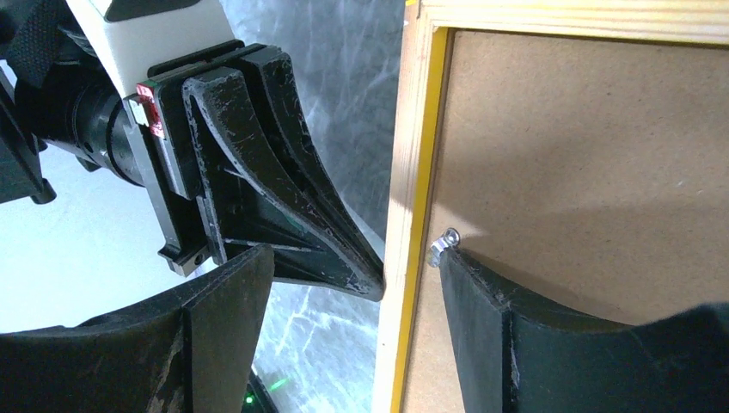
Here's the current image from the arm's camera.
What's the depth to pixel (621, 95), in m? 0.093
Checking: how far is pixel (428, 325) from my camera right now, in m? 0.175
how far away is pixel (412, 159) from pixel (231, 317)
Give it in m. 0.083
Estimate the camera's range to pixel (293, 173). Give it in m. 0.166
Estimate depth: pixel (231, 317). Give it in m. 0.105
